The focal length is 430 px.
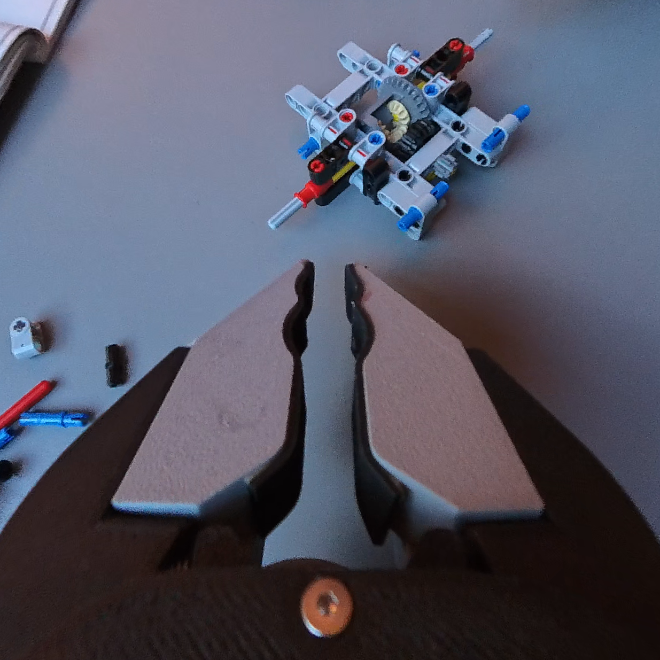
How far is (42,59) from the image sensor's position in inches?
8.56

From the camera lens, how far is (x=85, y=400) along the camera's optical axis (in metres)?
0.166

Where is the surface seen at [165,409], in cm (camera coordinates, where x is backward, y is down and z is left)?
(-8.1, 1.4, 3.0)

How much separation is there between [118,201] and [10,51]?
99mm

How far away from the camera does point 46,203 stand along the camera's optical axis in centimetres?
19.3

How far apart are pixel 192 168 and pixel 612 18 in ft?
0.727

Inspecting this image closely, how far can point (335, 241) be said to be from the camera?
0.588 ft

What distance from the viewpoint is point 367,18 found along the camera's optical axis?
0.711 ft

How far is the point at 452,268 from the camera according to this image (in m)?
0.172

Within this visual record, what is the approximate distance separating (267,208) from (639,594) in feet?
0.557

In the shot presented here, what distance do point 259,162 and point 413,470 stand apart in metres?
0.165

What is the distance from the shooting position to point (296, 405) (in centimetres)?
8.2

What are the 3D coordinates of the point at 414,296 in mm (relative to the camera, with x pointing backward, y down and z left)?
(-170, -14, -34)

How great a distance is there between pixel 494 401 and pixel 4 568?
3.15 inches

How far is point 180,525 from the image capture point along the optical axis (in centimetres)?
6.4

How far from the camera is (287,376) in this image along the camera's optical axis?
0.290ft

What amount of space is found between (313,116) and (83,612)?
0.556 ft

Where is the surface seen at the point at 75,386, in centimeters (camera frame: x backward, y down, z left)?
(-16.7, 2.1, 9.7)
